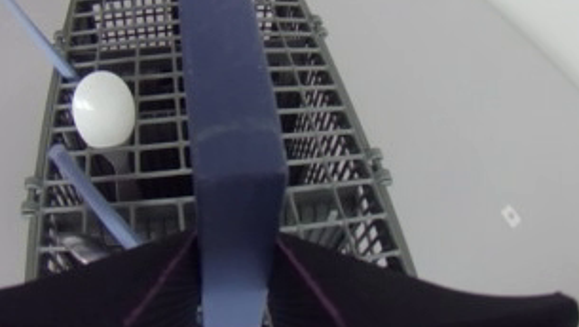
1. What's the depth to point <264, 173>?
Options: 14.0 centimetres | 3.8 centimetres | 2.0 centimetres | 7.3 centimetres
7.3 centimetres
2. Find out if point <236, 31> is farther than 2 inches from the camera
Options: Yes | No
Yes
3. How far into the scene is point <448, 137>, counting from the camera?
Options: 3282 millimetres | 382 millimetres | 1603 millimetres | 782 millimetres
382 millimetres
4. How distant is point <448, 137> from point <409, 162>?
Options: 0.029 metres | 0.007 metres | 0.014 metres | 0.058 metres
0.058 metres
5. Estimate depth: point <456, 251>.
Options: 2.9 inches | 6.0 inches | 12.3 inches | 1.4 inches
12.3 inches
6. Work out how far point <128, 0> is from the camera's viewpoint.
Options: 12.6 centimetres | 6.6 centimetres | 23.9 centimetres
23.9 centimetres
